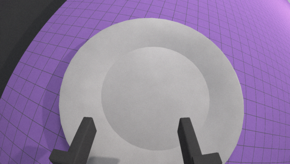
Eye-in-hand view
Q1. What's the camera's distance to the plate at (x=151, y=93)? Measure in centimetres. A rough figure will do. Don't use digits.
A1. Eighteen centimetres

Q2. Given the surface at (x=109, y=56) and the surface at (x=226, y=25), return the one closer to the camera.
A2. The surface at (x=109, y=56)

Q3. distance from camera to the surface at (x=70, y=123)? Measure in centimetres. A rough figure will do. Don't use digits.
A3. Fifteen centimetres

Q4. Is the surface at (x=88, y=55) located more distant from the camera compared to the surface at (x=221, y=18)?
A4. No

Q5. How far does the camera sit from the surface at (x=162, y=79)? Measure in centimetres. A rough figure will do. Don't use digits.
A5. Nineteen centimetres

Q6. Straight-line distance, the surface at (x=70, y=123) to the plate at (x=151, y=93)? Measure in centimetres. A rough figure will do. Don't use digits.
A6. Eleven centimetres

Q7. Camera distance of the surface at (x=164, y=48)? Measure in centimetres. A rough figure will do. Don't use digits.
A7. Twenty-two centimetres

